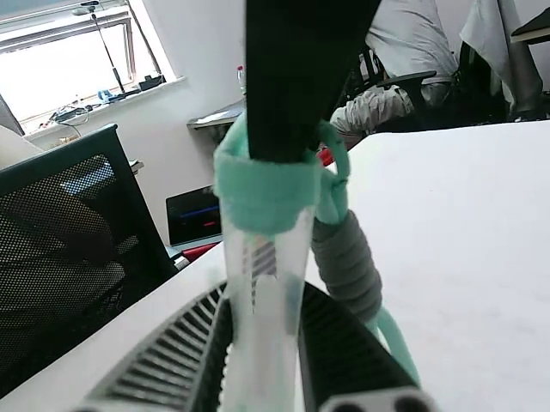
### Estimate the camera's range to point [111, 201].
~685 millimetres

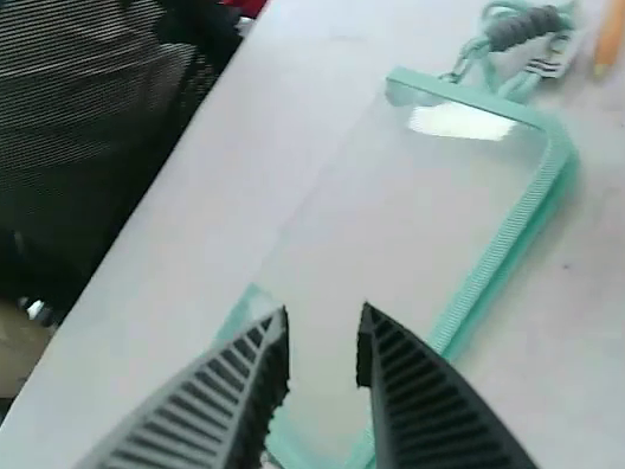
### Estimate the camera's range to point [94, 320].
~460 millimetres

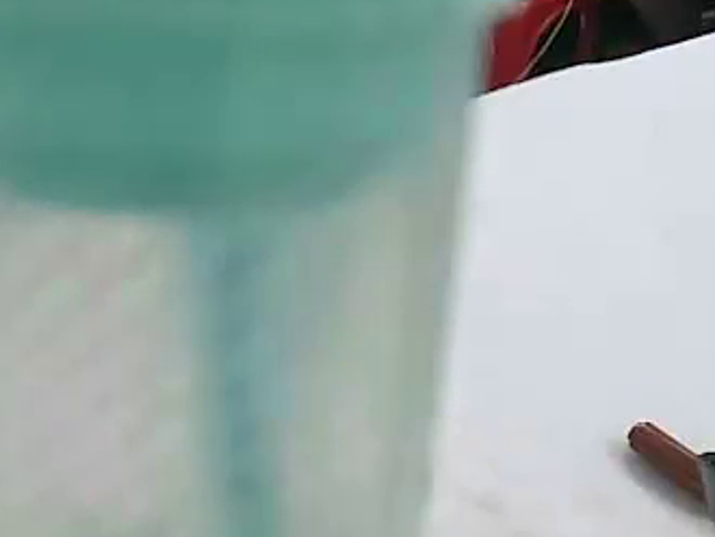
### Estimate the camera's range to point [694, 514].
~340 millimetres

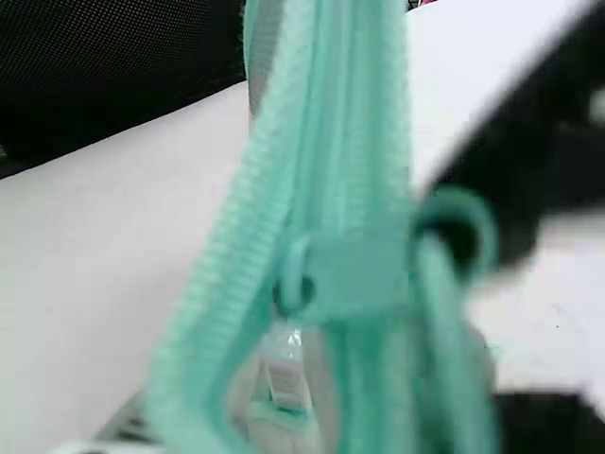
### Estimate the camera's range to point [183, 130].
~305 millimetres

